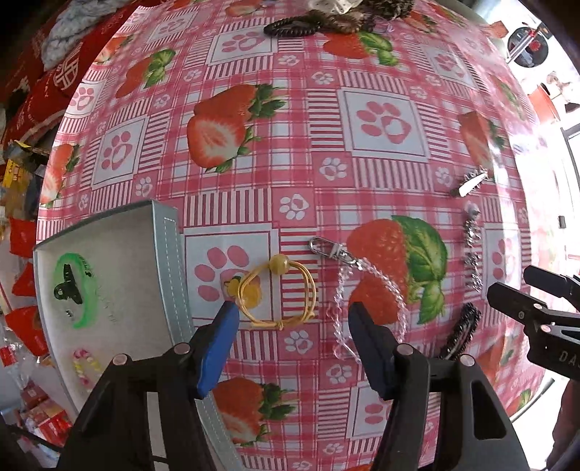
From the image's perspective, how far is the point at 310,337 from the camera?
0.149 meters

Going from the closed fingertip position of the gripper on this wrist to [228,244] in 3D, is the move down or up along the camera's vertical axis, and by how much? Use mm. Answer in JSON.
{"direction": "up", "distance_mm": 37}

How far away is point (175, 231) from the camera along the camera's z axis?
148 mm

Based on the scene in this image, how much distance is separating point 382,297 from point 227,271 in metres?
0.113

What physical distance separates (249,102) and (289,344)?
0.641 ft

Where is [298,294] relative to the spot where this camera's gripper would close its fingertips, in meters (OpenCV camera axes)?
(0.004, -0.002, 0.021)

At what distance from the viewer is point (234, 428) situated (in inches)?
5.80

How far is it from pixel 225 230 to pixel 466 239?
197 mm

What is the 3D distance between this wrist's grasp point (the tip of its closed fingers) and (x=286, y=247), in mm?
41

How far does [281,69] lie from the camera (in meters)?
0.160

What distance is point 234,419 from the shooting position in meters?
0.148

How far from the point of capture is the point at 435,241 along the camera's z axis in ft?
0.493

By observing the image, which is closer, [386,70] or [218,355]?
[218,355]

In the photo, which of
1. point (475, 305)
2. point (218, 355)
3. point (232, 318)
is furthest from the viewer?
point (475, 305)

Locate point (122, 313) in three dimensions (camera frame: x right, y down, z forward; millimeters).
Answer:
(-147, 57, 147)

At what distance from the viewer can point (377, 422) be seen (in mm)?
144

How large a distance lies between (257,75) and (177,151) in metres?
0.101

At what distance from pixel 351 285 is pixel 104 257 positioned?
210 millimetres

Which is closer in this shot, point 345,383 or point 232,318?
point 232,318

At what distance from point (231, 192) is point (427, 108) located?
19.8 centimetres

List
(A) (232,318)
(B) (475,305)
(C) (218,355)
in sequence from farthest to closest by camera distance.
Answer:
(B) (475,305) → (A) (232,318) → (C) (218,355)

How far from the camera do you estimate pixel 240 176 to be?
156 mm

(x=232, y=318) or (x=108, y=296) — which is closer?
(x=232, y=318)

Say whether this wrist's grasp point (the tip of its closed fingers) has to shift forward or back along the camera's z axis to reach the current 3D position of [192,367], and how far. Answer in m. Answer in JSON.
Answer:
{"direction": "back", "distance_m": 0.068}

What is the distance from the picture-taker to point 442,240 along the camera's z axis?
0.150 metres

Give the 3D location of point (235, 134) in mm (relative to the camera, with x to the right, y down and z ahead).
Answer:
(-45, -90, 158)

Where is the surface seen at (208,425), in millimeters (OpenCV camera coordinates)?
(-62, 132, 118)
